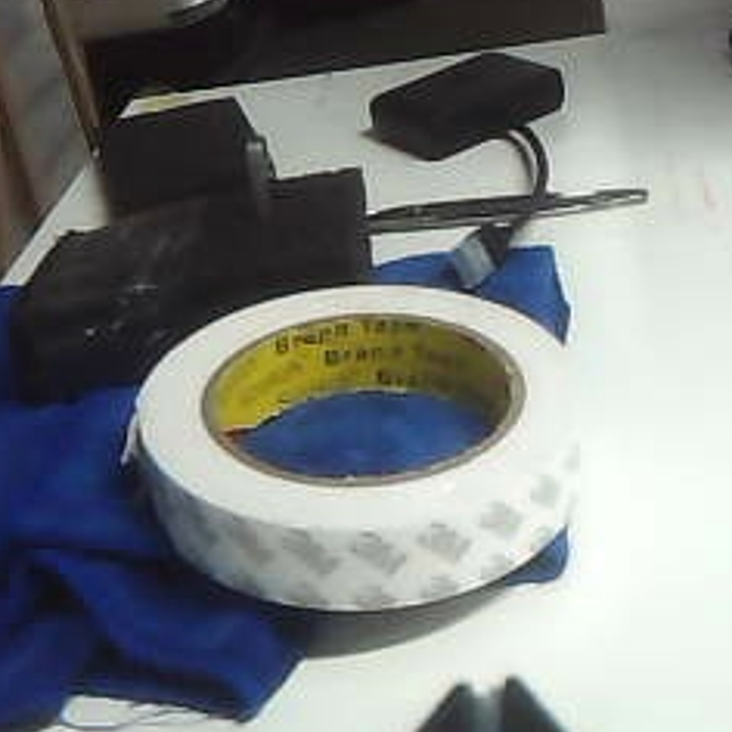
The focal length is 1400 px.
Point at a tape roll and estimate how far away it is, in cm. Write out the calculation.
Location: (432, 531)
Endpoints: (147, 475), (569, 423)
Span in the image = sqrt((569 - 147)^2 + (475 - 423)^2) = 425 px
Actual span ≈ 10.0 cm
Depth = focal length * actual span / span in the image = 1400 * 10.0 / 425 = 32.9 cm
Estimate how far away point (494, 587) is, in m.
0.345
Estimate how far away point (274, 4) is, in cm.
317.9
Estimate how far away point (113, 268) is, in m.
0.418
